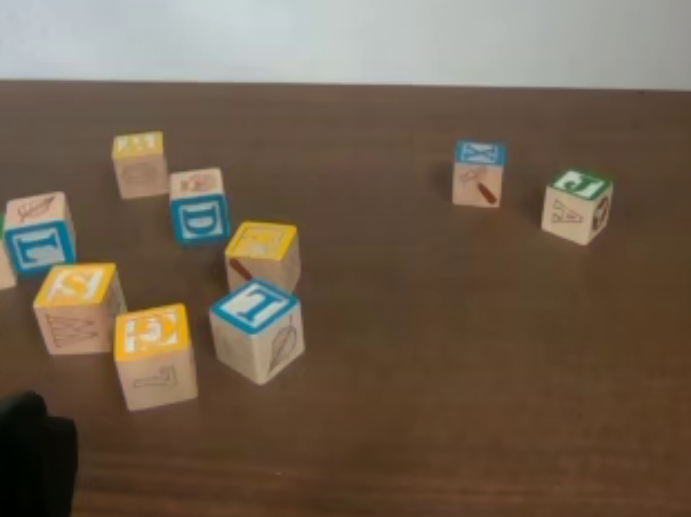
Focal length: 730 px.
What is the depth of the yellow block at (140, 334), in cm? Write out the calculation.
Physical size ~ 2.9 cm
Edges: (116, 339), (186, 326)
Size in the image = sqrt((186 - 116)**2 + (339 - 326)**2) = 71 px
Distance = focal length * physical size / size in the image = 730 * 2.9 / 71 = 29.8 cm
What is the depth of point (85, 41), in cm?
62.5
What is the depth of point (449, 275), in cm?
40.2
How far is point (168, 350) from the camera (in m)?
0.306
